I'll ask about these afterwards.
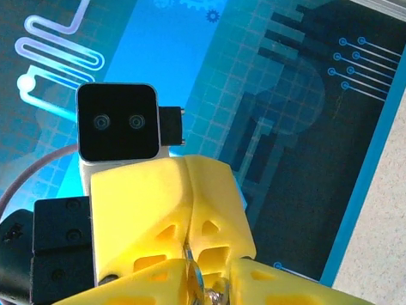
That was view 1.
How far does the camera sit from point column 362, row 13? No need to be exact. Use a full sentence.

Along the camera's viewing axis, point column 362, row 13 is 30 inches out.

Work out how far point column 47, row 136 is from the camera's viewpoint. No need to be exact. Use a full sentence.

Along the camera's viewing axis, point column 47, row 136 is 29 inches out.

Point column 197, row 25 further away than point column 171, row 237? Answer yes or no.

Yes.

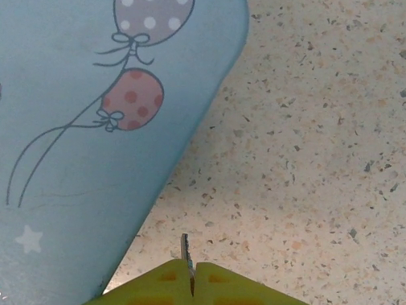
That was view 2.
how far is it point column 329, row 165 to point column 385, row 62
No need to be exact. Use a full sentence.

Going straight from point column 329, row 165 to point column 385, row 62 covers 2 inches.

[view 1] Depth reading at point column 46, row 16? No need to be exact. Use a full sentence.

Point column 46, row 16 is at a depth of 30 inches.

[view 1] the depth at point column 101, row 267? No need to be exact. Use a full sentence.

Point column 101, row 267 has a depth from the camera of 4 inches.

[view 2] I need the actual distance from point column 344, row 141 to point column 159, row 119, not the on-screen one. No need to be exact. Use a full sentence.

Measured in 3D, the distance from point column 344, row 141 to point column 159, row 119 is 4 inches.

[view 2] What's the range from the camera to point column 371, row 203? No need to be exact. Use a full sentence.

The range from the camera to point column 371, row 203 is 6 inches.

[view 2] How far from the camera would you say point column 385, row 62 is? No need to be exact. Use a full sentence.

Measured from the camera, point column 385, row 62 is 6 inches away.

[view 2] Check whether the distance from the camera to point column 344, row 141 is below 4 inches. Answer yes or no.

No.

